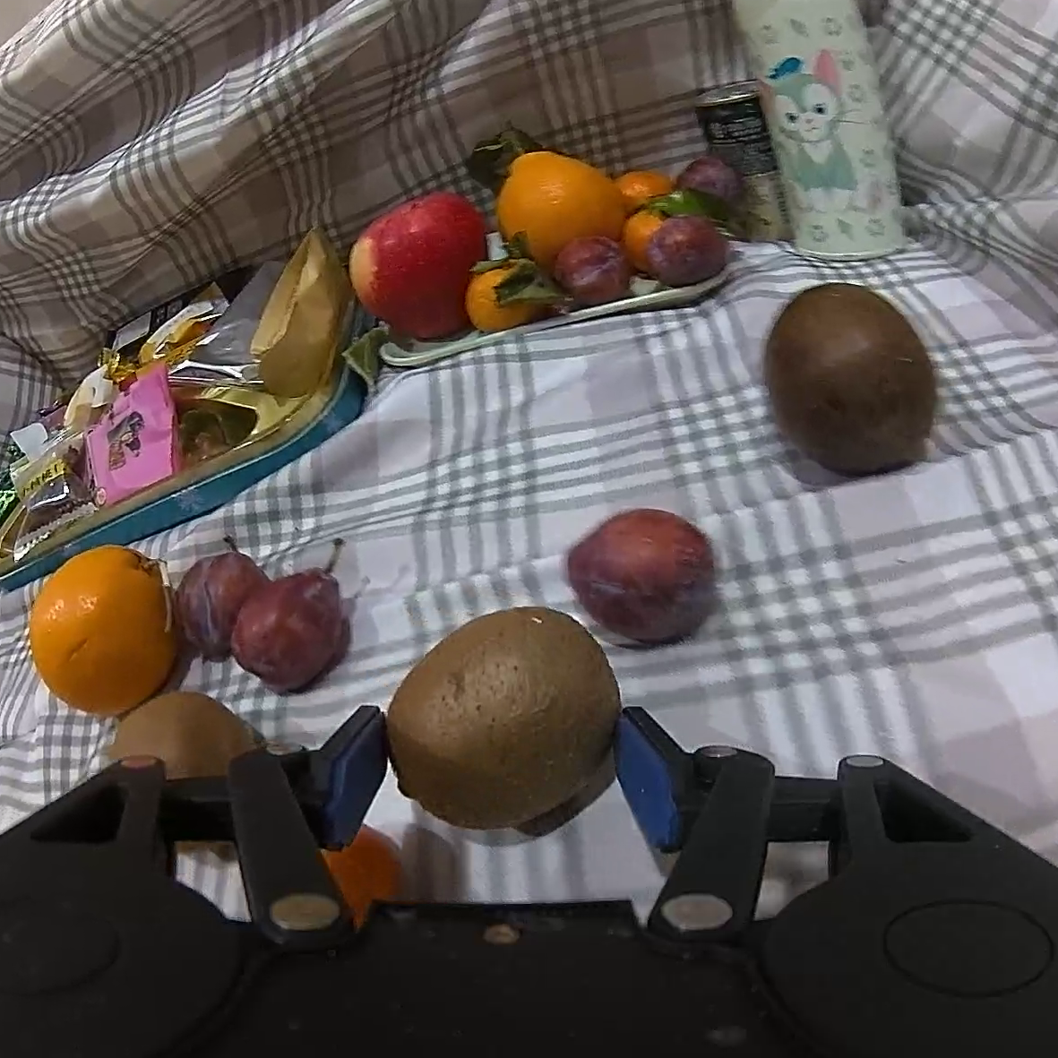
Which side of the red apple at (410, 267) needs a block so the plum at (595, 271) can't slide sideways into it, right or left, from the camera's view?
[A] left [B] right

B

If something struck the plaid cloth at (988, 615) on its right as seen in the photo, would the plaid cloth at (988, 615) move toward the middle or the edge of the frame?
[A] the edge [B] the middle

B

Suppose a pointer is wrongly resting on the red apple instead of the plum. To fix it, should it slide right or left in the picture?
[A] right [B] left

A

Would the plaid cloth at (988, 615) appear on the right or left if this photo were shown unmirrored?
[A] right [B] left

A

